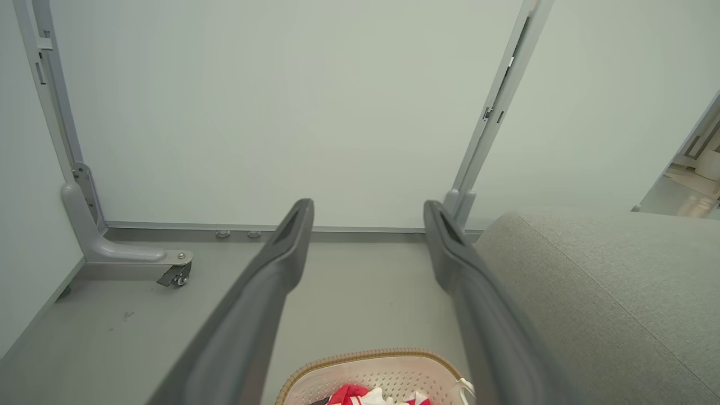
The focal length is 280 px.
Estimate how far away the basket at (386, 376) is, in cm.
42.6
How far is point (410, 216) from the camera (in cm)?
87.4
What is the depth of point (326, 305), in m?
0.667
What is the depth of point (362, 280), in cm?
75.6
